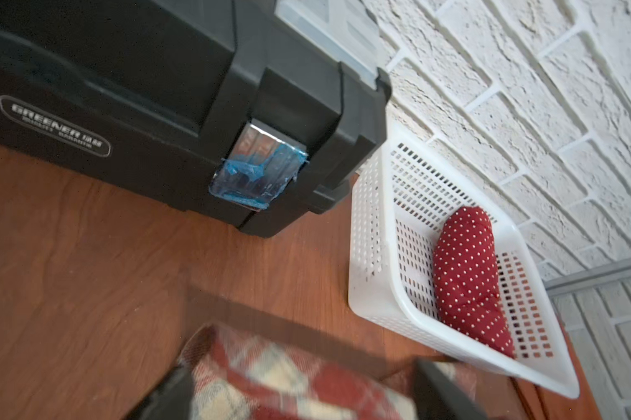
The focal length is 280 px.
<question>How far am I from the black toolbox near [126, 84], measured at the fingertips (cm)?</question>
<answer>16.3 cm</answer>
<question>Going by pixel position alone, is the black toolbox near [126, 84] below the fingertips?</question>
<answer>no</answer>
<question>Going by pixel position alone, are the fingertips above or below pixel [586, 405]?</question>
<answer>above</answer>
